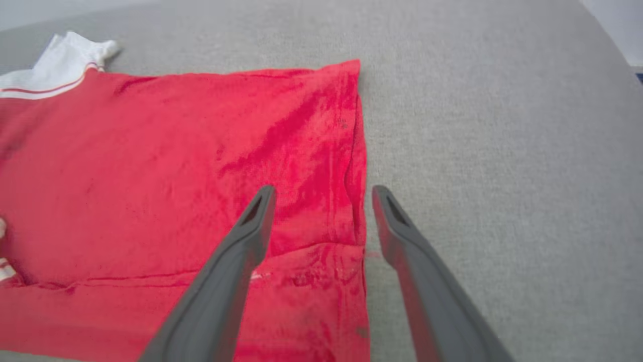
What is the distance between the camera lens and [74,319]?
17.0 cm

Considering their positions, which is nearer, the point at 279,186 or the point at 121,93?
the point at 279,186

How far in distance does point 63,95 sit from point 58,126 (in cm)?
4.9

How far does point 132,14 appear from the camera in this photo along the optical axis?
0.343m

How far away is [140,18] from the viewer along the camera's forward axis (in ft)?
1.091

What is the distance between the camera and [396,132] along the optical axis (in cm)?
20.5

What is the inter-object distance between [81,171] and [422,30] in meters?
0.366

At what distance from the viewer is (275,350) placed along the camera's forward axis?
0.148 metres

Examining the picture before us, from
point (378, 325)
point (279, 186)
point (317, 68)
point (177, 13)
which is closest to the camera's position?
point (378, 325)

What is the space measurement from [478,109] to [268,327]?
236 mm

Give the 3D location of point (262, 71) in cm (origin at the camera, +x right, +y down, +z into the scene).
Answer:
(-5.7, -10.5, 23.9)

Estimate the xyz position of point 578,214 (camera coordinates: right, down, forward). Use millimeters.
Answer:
(190, 27, 171)

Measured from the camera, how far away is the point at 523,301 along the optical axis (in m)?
0.154

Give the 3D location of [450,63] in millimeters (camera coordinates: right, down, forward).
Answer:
(126, -112, 234)

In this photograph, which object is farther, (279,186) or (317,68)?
(317,68)

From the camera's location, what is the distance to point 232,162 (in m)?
0.202

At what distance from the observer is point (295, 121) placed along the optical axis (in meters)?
0.211

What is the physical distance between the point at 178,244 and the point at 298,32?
24.7cm

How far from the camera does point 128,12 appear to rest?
0.347 metres

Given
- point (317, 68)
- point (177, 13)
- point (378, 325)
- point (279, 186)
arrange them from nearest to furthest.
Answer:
point (378, 325) < point (279, 186) < point (317, 68) < point (177, 13)

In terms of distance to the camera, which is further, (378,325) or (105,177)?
(105,177)

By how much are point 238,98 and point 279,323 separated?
0.192 meters

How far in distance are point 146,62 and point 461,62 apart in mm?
341
